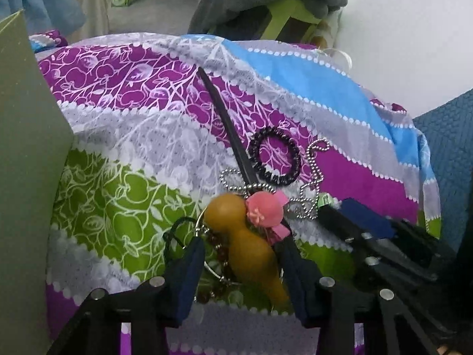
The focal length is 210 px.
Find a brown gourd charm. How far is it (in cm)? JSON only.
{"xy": [252, 259], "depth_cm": 11.4}
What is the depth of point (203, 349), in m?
0.107
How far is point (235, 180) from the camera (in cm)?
15.7
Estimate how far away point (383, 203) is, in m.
0.225
